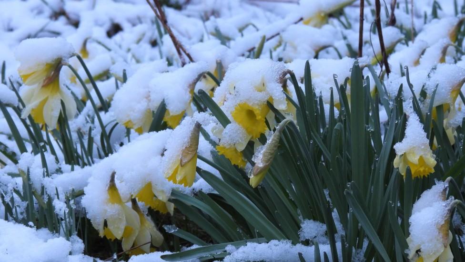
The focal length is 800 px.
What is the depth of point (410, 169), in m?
0.619
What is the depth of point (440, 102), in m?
0.718
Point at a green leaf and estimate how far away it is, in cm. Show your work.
Location: (358, 128)
Opposite edges: (356, 61), (363, 192)
Size in pixels = √((363 − 356)² + (192 − 61)²) = 131 px
Actual size ≈ 10.9 cm
Depth = focal length × actual size ÷ size in pixels = 800 × 10.9 ÷ 131 = 66.6 cm
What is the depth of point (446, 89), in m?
0.718
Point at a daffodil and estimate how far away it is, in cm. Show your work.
Location: (45, 81)
Opposite edges: (41, 39), (48, 126)
Size in pixels = √((48 − 41)² + (126 − 39)²) = 87 px
Actual size ≈ 8.9 cm
Depth = focal length × actual size ÷ size in pixels = 800 × 8.9 ÷ 87 = 81.8 cm
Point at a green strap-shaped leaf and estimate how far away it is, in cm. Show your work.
Location: (244, 206)
Opposite edges: (202, 170), (280, 239)
Size in pixels = √((280 − 202)² + (239 − 170)²) = 104 px
Actual size ≈ 8.8 cm
Depth = focal length × actual size ÷ size in pixels = 800 × 8.8 ÷ 104 = 67.7 cm
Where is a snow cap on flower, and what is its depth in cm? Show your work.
Location: (41, 53)
Opposite edges: (16, 59), (72, 45)
Size in pixels = √((72 − 16)² + (59 − 45)²) = 58 px
Actual size ≈ 5.8 cm
Depth = focal length × actual size ÷ size in pixels = 800 × 5.8 ÷ 58 = 80.0 cm
